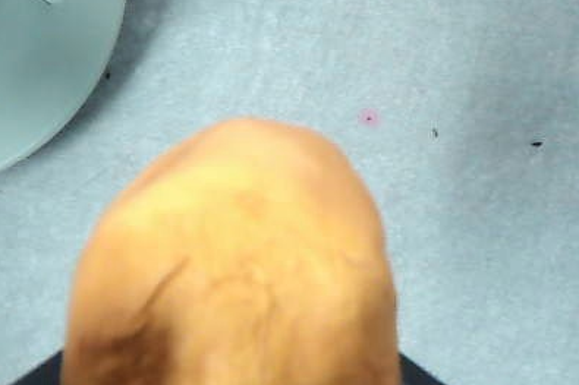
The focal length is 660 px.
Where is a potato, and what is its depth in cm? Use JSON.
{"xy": [230, 360], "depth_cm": 8.3}
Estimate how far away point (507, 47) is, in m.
0.372
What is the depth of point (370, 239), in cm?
9.6
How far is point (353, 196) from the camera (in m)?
0.103
